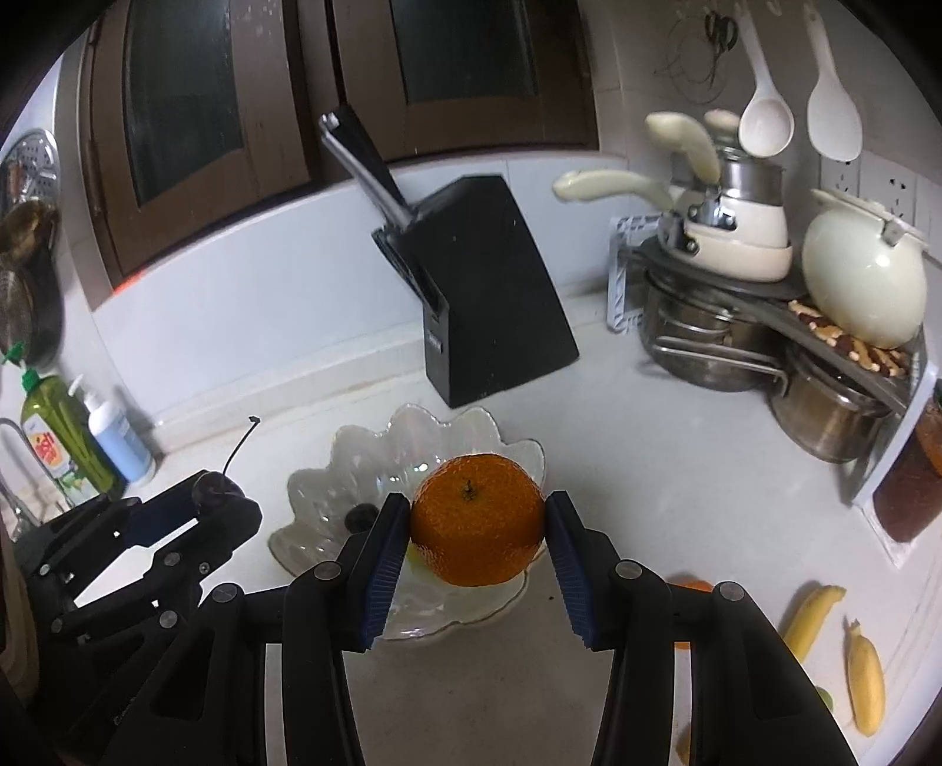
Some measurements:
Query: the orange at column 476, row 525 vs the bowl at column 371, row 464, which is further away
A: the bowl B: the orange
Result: A
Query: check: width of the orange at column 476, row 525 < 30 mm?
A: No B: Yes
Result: A
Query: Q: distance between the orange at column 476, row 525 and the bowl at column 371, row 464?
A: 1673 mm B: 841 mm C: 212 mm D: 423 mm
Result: C
